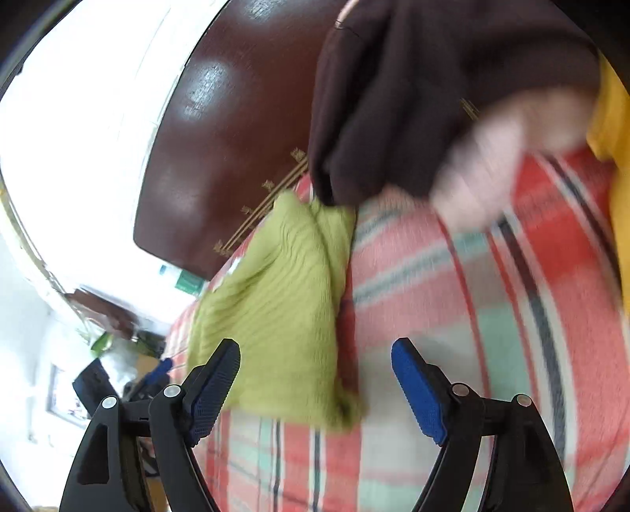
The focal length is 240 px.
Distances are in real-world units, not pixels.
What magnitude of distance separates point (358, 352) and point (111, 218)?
67.1 cm

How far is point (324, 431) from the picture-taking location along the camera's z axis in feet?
0.440

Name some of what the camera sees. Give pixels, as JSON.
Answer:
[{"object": "green knitted garment", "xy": [275, 299]}]

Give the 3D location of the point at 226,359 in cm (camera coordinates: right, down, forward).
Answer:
(-3.9, 3.6, 9.4)

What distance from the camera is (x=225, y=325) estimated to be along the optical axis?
293mm

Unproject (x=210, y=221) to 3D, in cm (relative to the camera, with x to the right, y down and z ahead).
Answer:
(-21.6, -10.7, 45.4)

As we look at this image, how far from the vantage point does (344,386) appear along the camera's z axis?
14.0 cm

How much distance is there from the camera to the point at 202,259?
56.2cm

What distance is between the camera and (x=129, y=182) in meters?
0.376

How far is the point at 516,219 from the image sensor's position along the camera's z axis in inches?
3.51

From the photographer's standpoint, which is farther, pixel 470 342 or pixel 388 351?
pixel 388 351

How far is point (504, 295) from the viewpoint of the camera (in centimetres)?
8.5

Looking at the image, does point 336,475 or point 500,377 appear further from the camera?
point 336,475

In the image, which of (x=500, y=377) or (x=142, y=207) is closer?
(x=500, y=377)

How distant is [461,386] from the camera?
68 mm

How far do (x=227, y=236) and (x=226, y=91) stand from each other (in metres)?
0.306

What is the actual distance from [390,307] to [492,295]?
0.061 m

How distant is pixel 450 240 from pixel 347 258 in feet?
0.270
